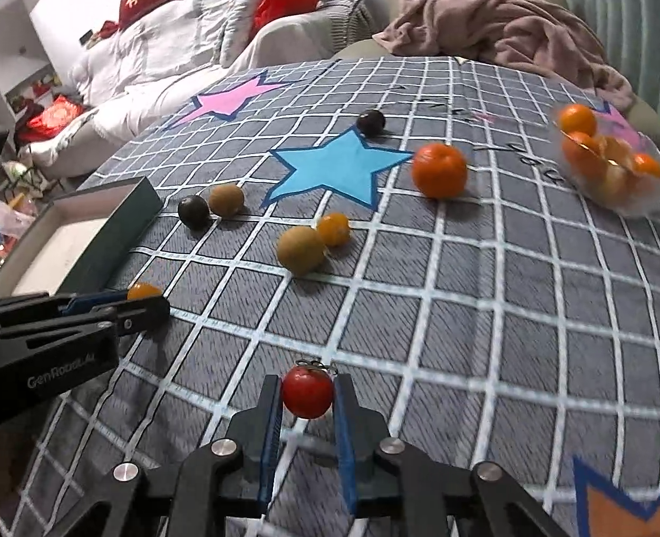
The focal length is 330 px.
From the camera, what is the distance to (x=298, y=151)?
28.2cm

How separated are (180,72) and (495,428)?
2.00m

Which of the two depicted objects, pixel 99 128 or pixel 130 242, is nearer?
pixel 130 242

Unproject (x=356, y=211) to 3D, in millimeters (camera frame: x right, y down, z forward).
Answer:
(17, -37, 210)

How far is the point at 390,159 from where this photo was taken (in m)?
0.25

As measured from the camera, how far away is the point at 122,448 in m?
0.13

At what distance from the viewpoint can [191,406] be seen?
0.14 m

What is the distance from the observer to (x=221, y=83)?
21.64 inches

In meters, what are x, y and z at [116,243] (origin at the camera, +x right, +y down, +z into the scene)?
(-0.171, -0.025, 0.221)

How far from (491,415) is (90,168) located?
2.32m

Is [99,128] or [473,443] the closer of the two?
[473,443]

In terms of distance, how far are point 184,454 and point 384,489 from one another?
10.8 centimetres

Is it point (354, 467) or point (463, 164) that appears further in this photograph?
point (463, 164)

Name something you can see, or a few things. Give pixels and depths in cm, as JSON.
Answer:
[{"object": "red tomato", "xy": [307, 392], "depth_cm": 10.4}]

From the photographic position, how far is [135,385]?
15.0cm

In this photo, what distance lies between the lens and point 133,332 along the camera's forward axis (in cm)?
14.6

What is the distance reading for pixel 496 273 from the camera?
0.16m

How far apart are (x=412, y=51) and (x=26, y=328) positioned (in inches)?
35.74
